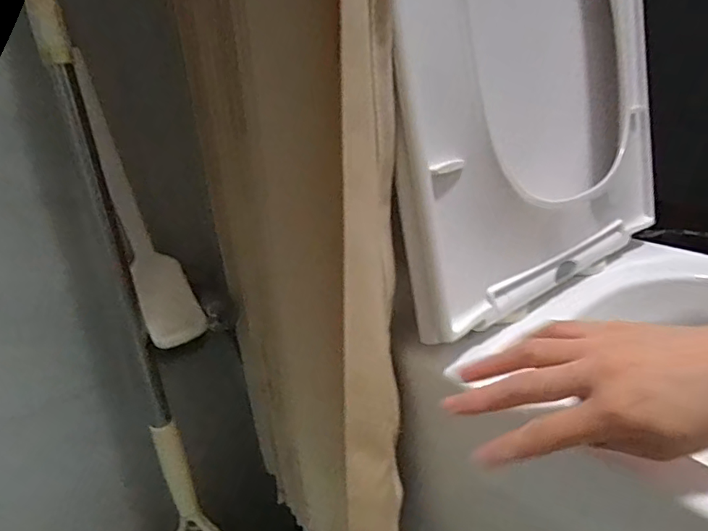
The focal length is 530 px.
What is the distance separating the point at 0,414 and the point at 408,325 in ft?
1.238

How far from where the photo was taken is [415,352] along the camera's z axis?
0.450m

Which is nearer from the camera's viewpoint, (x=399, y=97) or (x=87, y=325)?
(x=399, y=97)

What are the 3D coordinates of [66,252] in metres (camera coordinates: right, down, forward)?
(-0.253, -0.011, 0.471)

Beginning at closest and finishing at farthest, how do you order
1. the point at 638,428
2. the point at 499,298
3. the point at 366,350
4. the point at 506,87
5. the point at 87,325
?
the point at 638,428
the point at 366,350
the point at 499,298
the point at 87,325
the point at 506,87

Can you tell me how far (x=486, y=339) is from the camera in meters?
0.467

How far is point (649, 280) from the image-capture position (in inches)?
21.29

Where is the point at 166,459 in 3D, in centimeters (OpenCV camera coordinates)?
(-18.0, 18.7, 51.3)

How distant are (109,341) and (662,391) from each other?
0.461 metres

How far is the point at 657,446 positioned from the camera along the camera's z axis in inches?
11.34

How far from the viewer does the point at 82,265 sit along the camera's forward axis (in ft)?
1.576

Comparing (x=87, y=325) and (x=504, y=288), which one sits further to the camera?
(x=87, y=325)

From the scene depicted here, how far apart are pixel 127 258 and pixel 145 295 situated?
0.038 m

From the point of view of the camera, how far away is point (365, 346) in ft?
1.180

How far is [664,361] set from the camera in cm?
28.9

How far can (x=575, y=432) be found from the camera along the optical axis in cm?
29.6

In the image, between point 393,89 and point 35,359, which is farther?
point 35,359

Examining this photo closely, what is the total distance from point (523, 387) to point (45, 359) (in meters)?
0.421

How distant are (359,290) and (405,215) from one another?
0.268 feet

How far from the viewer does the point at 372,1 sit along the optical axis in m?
0.337

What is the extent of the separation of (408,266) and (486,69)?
0.362 m

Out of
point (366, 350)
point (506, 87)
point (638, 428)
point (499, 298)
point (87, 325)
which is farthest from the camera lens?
point (506, 87)

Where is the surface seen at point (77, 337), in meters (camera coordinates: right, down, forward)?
(-0.259, 0.067, 0.499)
